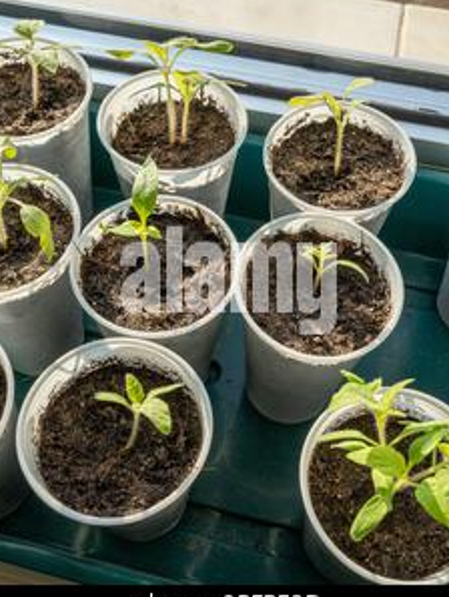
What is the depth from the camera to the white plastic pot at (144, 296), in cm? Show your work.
Opposite edges: (178, 196), (131, 337)
Physical size parallel to the image plane ≈ 6.6 cm
Apparent size = √((178 - 131)² + (337 - 196)²) = 149 px
Focal length ≈ 920 px
Depth = focal length · physical size / apparent size = 920 · 6.6 / 149 = 40.8 cm
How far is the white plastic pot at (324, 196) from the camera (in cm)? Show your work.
Opposite edges: (262, 163), (417, 163)
Physical size parallel to the image plane ≈ 7.4 cm
Apparent size = 417 - 262 = 155 px
Depth = focal length · physical size / apparent size = 920 · 7.4 / 155 = 43.9 cm
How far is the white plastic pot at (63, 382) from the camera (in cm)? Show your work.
Opposite edges: (126, 336), (126, 538)
Physical size parallel to the image plane ≈ 8.3 cm
Apparent size = 538 - 336 = 202 px
Depth = focal length · physical size / apparent size = 920 · 8.3 / 202 = 37.8 cm
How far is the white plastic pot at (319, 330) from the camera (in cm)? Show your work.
Opposite edges: (303, 212), (303, 423)
Physical size parallel to the image plane ≈ 9.3 cm
Apparent size = 423 - 212 = 211 px
Depth = focal length · physical size / apparent size = 920 · 9.3 / 211 = 40.5 cm
